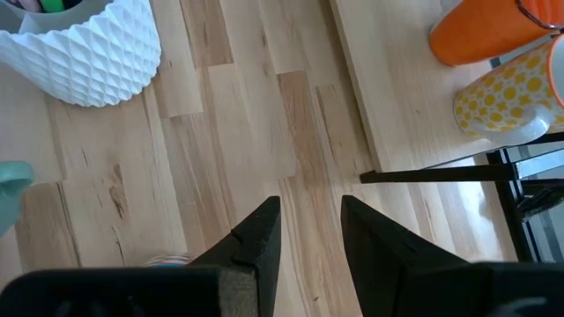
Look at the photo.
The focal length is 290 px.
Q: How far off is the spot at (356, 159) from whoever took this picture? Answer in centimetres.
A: The spot at (356, 159) sits about 34.5 centimetres away.
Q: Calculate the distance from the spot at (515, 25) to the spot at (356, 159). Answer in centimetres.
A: Looks like 19.2 centimetres.
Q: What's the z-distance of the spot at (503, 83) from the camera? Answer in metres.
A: It's about 0.269 metres away.
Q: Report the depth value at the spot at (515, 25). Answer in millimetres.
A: Its depth is about 248 millimetres.
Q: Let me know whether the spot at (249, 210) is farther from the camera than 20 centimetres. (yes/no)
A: yes
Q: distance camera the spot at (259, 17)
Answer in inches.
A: Its depth is about 13.3 inches.
